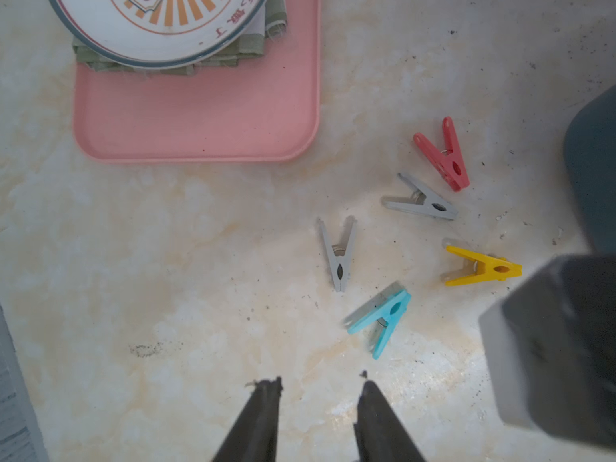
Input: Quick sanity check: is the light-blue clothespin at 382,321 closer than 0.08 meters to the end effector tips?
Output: No.
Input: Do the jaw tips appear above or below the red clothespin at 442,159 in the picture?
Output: Below.
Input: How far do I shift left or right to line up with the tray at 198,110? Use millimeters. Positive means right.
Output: -97
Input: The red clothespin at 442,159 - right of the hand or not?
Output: Yes.
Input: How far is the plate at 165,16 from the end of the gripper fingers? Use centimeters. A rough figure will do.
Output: 29
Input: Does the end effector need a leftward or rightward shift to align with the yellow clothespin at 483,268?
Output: right
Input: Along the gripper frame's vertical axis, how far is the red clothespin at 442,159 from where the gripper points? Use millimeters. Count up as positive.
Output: 42
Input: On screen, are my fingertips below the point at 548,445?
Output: No.
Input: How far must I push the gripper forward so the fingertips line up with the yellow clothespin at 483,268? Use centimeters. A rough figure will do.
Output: 11
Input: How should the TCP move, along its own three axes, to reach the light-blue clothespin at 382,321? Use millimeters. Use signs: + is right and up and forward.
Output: (60, -67, 100)
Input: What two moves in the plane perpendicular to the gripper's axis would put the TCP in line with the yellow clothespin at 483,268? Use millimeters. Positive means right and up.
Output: (135, -27)
